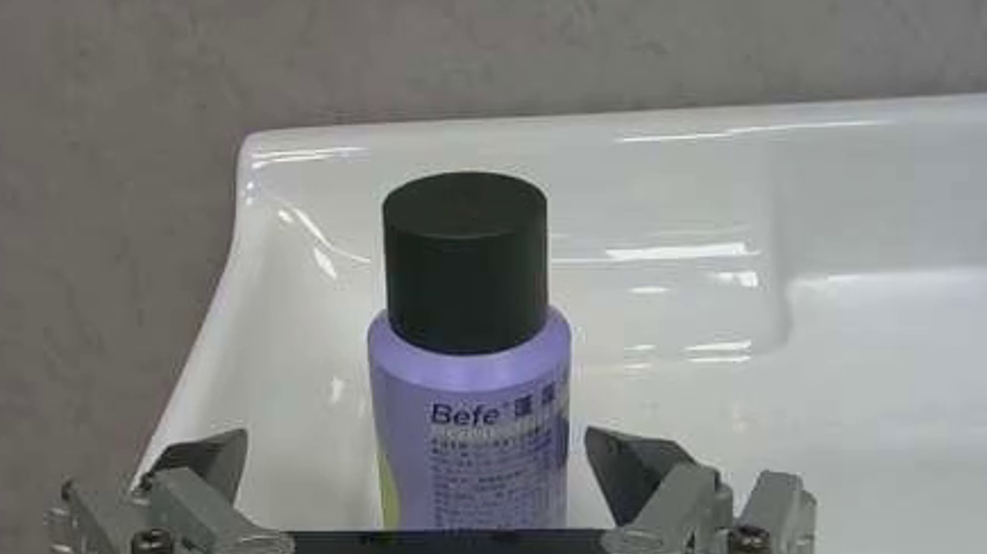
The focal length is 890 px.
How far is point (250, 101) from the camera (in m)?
0.380
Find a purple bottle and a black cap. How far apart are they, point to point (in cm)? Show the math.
Purple bottle: pixel (468, 339), depth ≈ 17.5 cm
Black cap: pixel (464, 230), depth ≈ 16.9 cm
Offset in the image plane ≈ 2.1 cm
Depth offset = 17.5 - 16.9 = 0.6 cm
Straight-line distance = √(offset in the image plane² + depth offset²) = √(2.1² + 0.6²) = 2.2 cm
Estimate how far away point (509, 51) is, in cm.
36.3
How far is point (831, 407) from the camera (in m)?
0.300
